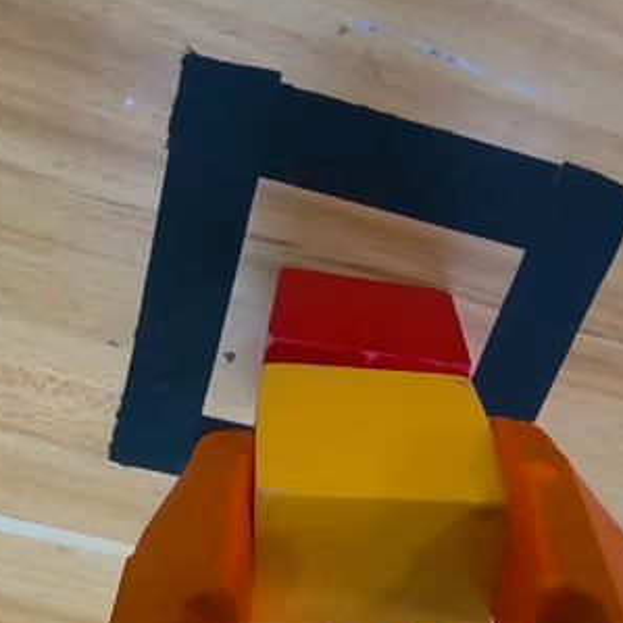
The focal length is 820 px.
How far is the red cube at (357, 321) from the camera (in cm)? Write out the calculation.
Real size ~ 3.9 cm
Edges: (272, 315), (461, 329)
Apparent size = sqrt((461 - 272)**2 + (329 - 315)**2) = 190 px
Depth = focal length * real size / apparent size = 820 * 3.9 / 190 = 16.8 cm
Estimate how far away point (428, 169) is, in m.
0.18
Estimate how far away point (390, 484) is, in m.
0.12
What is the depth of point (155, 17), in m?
0.16
